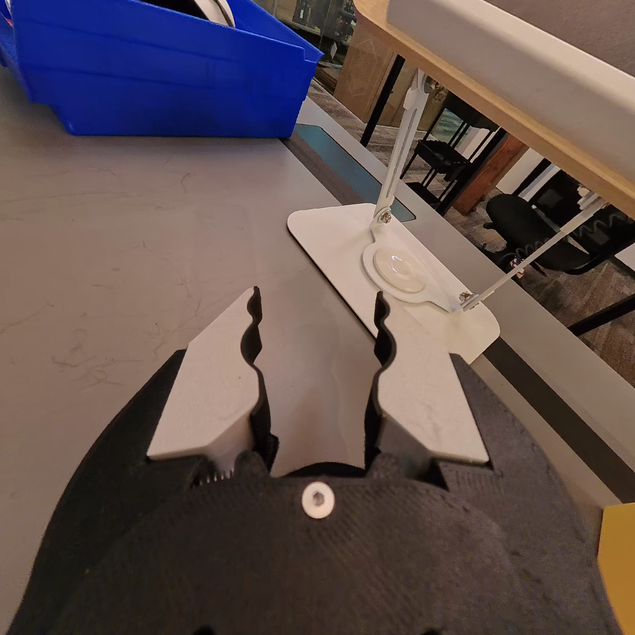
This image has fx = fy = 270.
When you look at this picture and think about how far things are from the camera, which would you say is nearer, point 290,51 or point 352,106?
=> The nearer one is point 290,51.
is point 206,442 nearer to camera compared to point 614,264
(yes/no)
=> yes
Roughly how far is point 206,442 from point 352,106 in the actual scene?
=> They're about 370.7 centimetres apart.
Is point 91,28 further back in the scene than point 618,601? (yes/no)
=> yes
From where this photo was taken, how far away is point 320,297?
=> Roughly 23.4 centimetres from the viewpoint.
